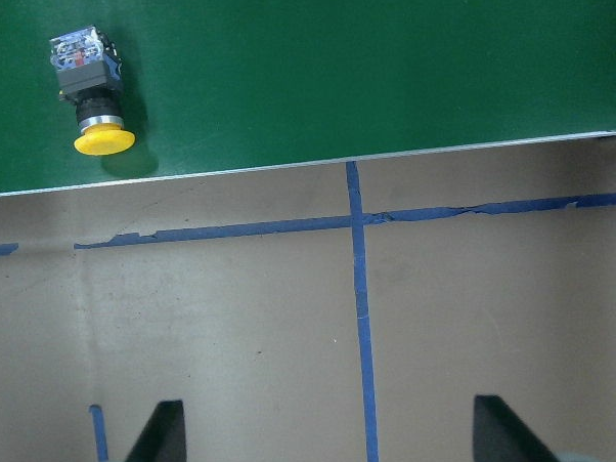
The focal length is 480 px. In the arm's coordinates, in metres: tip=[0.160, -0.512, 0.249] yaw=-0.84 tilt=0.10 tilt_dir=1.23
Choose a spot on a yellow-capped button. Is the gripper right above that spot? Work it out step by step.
Yellow-capped button: pixel (100, 138)
Spot straight below the gripper: (321, 298)
Offset right in the image ≈ -0.143 m
Offset up in the image ≈ 0.123 m
Image right, in the arm's axes = (cos(yaw), sin(yaw)) = (cos(-0.84), sin(-0.84)) = (0.667, -0.745)
Image up, in the arm's axes = (-sin(yaw), cos(yaw)) = (0.745, 0.667)
Move = offset right × image right + offset up × image up = -0.143 × (0.667, -0.745) + 0.123 × (0.745, 0.667) = (-0.004, 0.189) m
Goal = tip + move = (0.160, -0.512) + (-0.004, 0.189) = (0.156, -0.323) m
Length of the move = √((-0.004)² + 0.189²) = 0.189 m
Lined up (within 0.02 m)? 0.189 ≥ 0.02, so no
